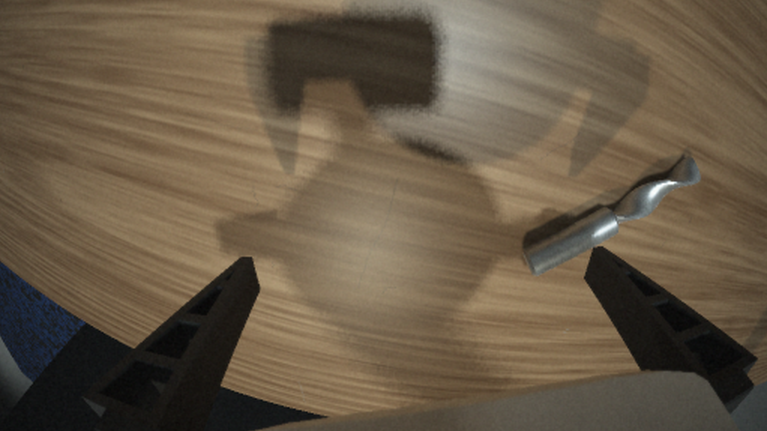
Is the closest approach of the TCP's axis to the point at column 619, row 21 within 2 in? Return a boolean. false
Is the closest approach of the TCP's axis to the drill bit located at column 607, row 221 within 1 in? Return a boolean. false
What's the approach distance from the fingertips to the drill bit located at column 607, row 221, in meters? 0.024 m.
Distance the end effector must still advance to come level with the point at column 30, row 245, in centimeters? Looks like 4.4 cm.
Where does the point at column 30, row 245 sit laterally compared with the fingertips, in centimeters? 27.5 cm to the left, approximately.
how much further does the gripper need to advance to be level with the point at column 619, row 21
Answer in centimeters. Approx. 3.8 cm.
